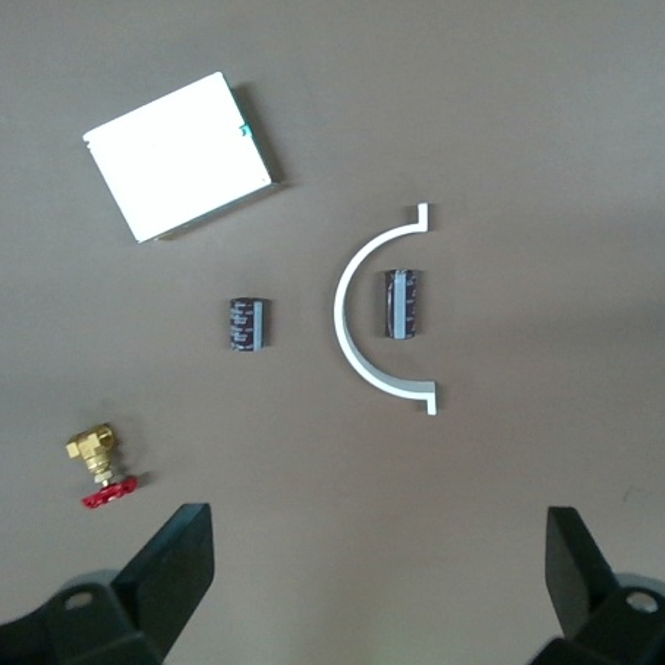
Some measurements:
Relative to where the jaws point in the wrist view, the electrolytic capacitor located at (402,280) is 2.7 inches up.
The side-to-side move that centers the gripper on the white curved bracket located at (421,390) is 0.6 inches right.
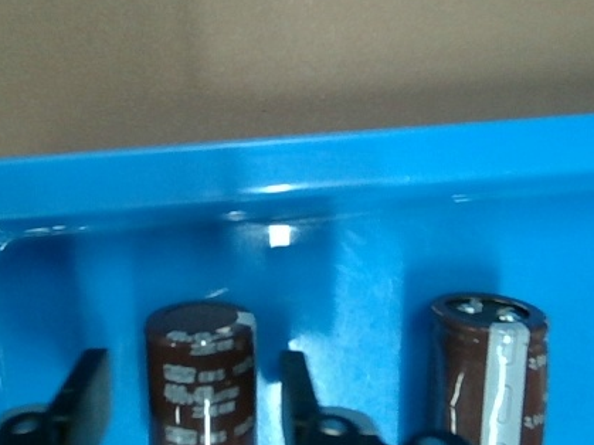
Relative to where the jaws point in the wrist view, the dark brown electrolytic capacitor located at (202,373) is 0.9 inches up.
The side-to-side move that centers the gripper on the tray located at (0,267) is 2.1 inches left.
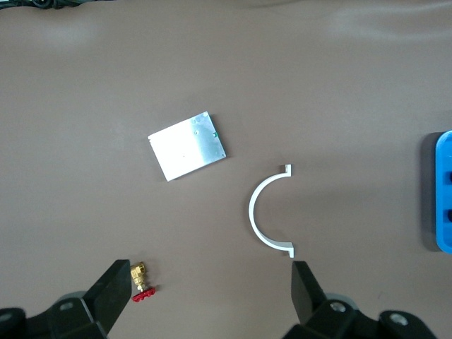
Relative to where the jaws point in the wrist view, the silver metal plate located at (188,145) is 3.3 inches up.
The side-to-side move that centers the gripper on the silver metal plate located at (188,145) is 2.7 inches left.
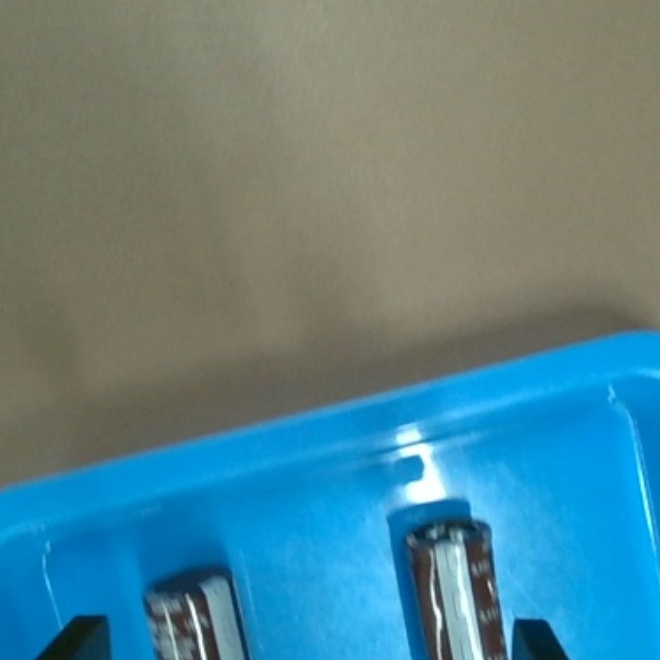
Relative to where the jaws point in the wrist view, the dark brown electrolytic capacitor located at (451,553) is 0.4 inches up.
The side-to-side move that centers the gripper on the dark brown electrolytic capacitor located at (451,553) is 1.6 inches right.
